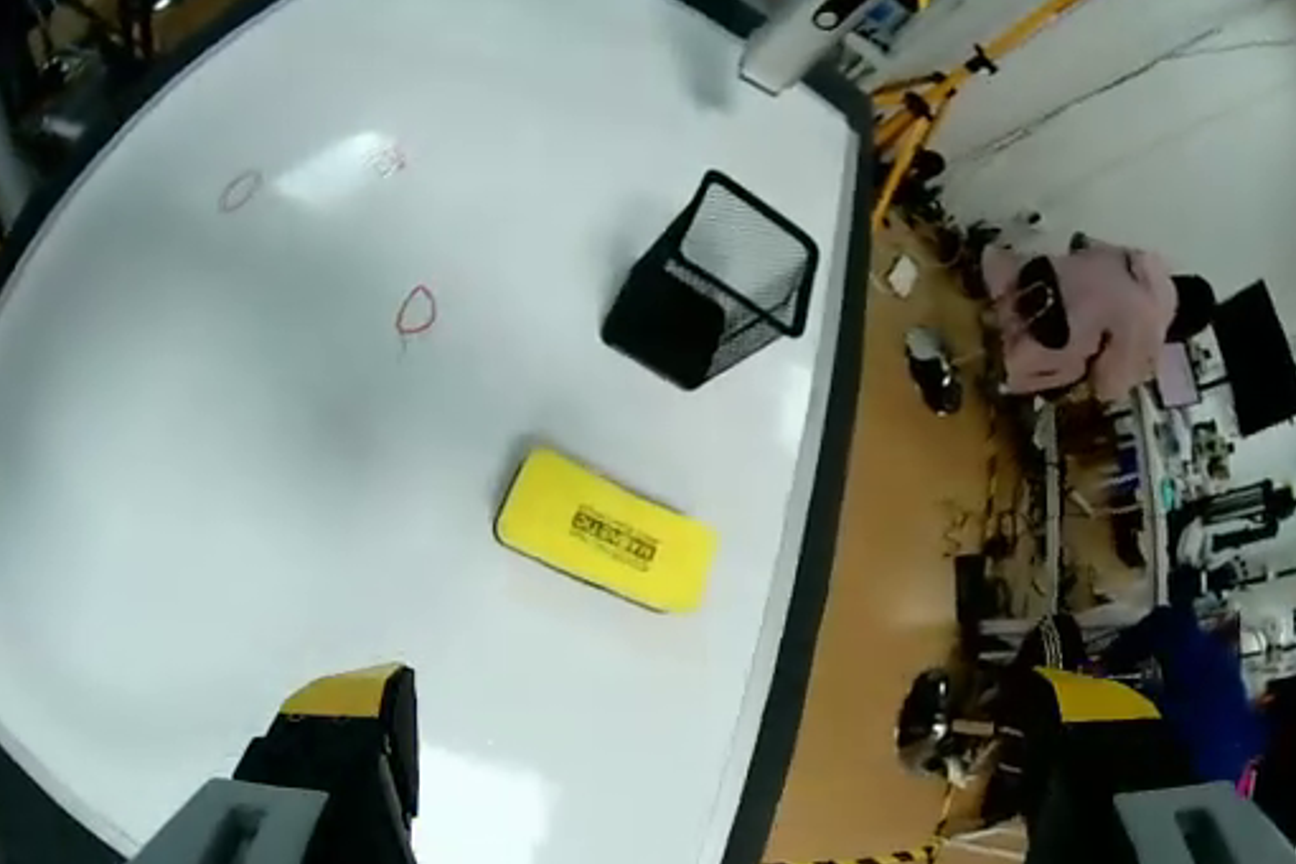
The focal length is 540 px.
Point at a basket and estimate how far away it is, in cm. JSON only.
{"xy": [720, 288], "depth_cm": 24.0}
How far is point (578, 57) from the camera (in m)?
0.363
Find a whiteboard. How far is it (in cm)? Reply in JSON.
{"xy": [285, 339], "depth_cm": 20.5}
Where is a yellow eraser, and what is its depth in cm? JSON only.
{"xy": [567, 517], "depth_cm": 24.7}
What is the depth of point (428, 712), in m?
0.205
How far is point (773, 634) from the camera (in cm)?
32.3
